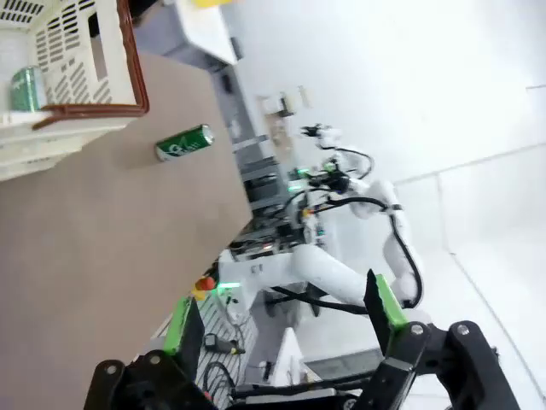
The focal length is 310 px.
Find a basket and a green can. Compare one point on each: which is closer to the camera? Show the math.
Basket: at (77, 61), depth ≈ 32.5 cm
Green can: at (184, 143), depth ≈ 65.5 cm
Depths: 32.5 < 65.5
Closer: basket
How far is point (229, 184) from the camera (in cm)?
105.8
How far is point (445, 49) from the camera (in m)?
3.02
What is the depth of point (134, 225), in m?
0.55
